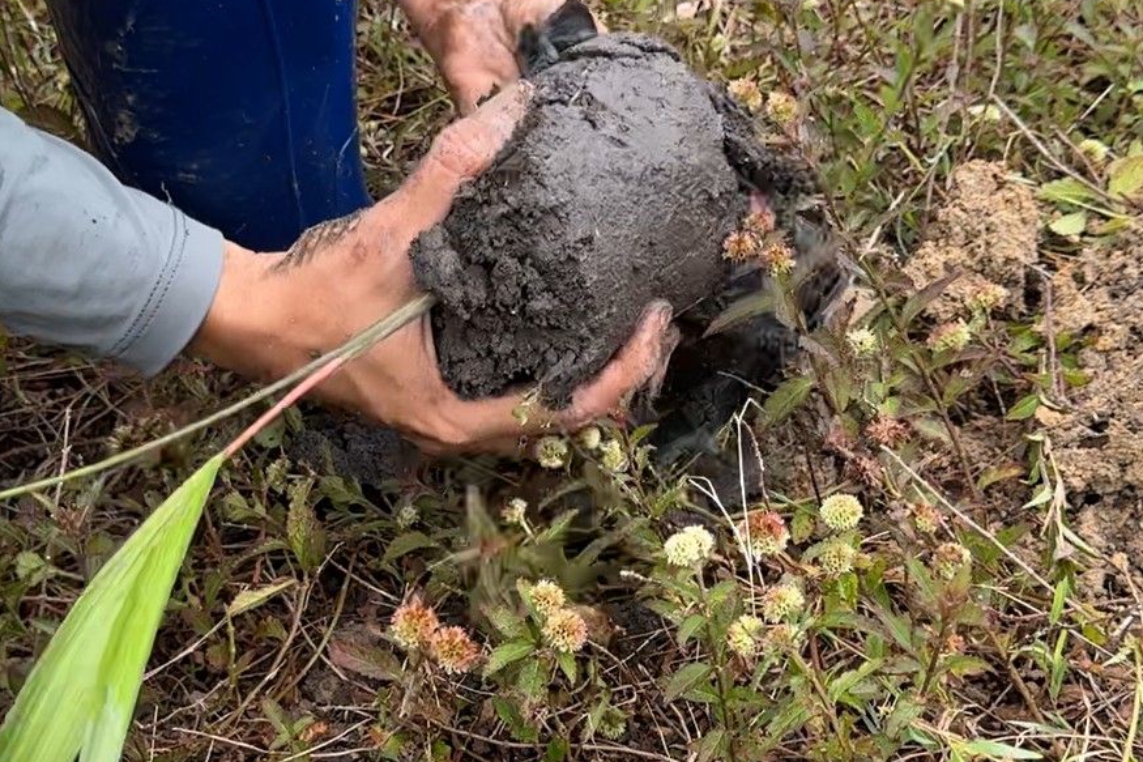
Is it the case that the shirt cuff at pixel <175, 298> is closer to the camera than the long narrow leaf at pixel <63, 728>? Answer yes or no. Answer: No
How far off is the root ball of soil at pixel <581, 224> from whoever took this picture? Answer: It's 77 cm away.
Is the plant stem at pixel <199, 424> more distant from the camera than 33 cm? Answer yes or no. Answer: Yes
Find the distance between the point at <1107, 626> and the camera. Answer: About 81 cm from the camera.
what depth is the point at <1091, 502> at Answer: Approximately 85 cm.
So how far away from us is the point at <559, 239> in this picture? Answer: 77 cm, roughly.
